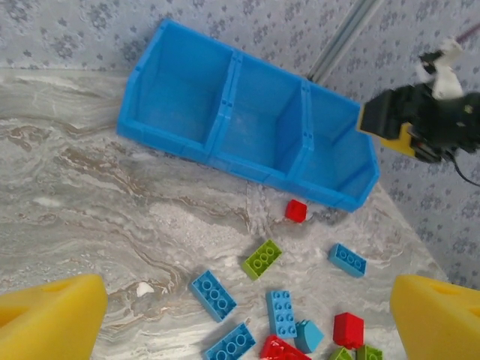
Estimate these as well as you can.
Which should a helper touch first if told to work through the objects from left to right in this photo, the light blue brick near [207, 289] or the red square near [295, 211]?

the light blue brick

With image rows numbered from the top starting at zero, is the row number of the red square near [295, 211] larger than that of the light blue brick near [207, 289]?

no

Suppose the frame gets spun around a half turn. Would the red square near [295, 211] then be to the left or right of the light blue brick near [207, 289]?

left

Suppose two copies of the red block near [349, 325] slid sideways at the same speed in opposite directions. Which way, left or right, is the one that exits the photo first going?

right

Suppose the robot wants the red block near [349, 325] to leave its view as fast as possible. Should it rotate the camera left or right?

left

